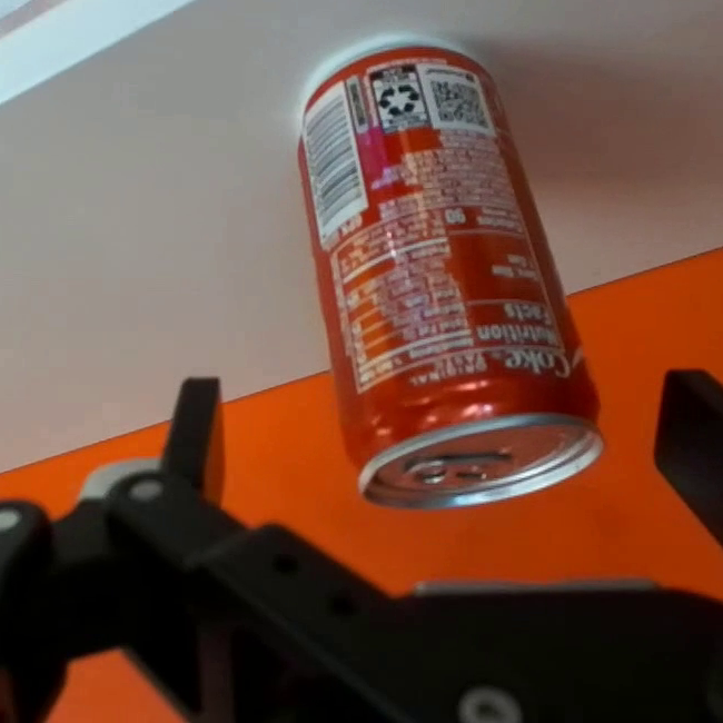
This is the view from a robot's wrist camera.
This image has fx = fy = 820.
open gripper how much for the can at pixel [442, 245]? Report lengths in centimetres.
Somewhere near 5.2 cm.
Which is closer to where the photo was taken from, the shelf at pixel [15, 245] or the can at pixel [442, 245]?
The closer one is the can.
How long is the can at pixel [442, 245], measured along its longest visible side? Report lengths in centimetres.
Best guess, 11.3 cm.
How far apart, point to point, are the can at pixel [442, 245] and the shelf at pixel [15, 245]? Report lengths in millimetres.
That's roughly 153 mm.
